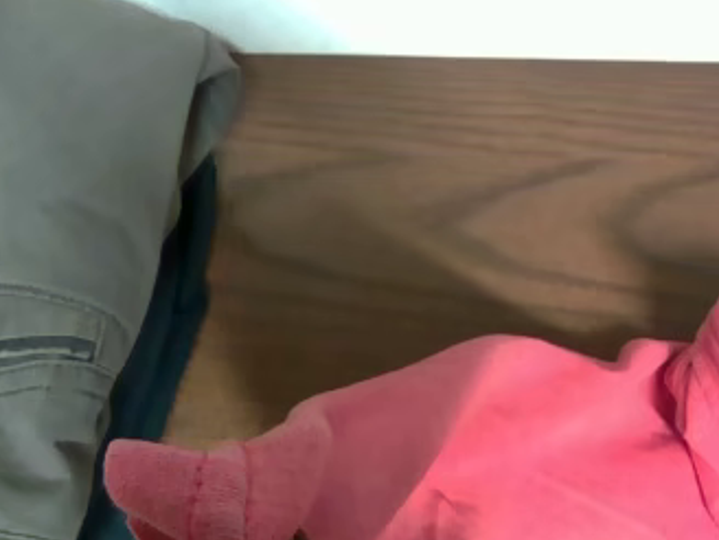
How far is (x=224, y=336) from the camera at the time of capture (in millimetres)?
331

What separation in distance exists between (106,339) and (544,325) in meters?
0.213

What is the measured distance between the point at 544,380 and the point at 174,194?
0.544ft

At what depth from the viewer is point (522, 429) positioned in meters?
0.292

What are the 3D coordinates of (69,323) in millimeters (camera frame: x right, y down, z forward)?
(-98, 18, 229)

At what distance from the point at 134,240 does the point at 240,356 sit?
0.096 m

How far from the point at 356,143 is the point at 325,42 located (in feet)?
0.194

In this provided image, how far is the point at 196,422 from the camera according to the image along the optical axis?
12.34 inches

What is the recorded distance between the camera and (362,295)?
34.9cm

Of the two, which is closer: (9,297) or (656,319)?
(9,297)

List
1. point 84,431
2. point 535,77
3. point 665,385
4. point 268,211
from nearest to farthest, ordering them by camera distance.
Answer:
point 84,431 < point 665,385 < point 268,211 < point 535,77

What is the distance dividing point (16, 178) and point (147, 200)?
0.162 ft

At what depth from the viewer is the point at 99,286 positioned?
0.238m

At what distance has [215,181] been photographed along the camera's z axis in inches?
14.14

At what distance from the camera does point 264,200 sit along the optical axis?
36.2cm

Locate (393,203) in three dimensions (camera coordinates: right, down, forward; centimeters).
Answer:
(1.6, -3.4, 37.2)

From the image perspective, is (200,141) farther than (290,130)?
No

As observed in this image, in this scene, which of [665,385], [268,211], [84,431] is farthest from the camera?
[268,211]

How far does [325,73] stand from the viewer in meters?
0.397

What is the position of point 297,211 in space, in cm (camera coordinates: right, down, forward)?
(-3.3, -2.9, 36.2)

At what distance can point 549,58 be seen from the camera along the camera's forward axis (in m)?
0.419

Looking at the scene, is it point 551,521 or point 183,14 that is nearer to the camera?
point 551,521

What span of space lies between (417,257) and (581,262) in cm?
8.2
